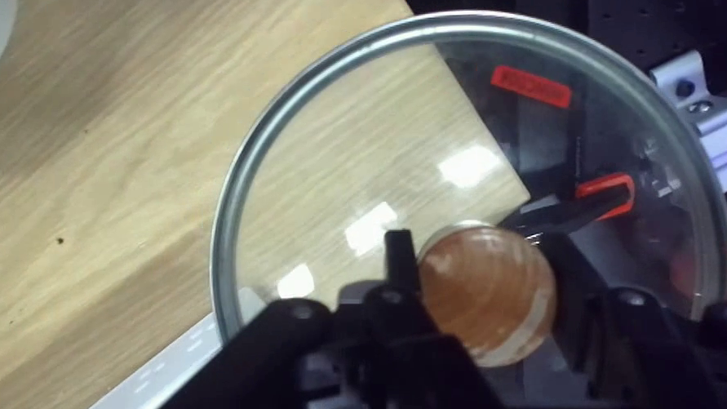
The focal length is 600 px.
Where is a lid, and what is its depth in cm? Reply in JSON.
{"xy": [472, 120], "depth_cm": 36.1}
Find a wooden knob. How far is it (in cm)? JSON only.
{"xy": [487, 275], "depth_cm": 15.4}
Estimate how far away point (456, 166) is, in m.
0.368
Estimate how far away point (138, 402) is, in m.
0.320
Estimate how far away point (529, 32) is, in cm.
21.6
